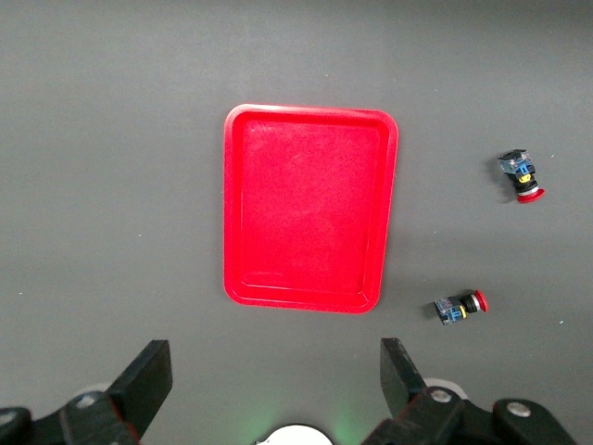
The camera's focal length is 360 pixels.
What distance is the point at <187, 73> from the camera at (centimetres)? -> It's 56.3 centimetres away.
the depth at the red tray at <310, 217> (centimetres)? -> Close to 60.3 centimetres.
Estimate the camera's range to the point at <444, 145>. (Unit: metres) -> Somewhere near 0.560 metres.
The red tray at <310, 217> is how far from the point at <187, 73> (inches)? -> Estimated: 11.8 inches.
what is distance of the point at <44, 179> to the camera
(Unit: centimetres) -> About 62.2 centimetres from the camera.
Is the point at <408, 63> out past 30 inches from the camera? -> No.
